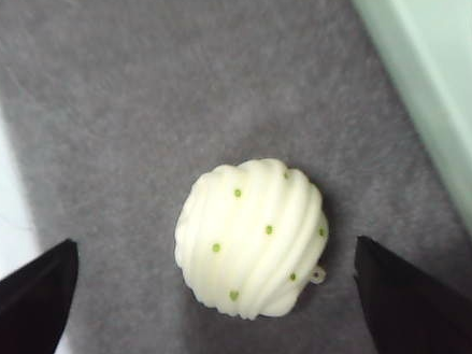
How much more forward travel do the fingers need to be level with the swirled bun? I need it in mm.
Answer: 32
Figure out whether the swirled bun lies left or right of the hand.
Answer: right
